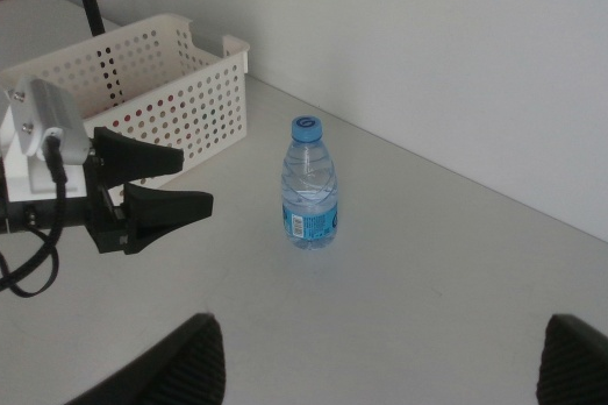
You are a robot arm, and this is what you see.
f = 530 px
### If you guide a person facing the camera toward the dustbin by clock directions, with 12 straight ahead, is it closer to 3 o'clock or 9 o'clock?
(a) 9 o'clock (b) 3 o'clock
b

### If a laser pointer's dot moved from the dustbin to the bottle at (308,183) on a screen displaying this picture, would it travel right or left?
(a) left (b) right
b

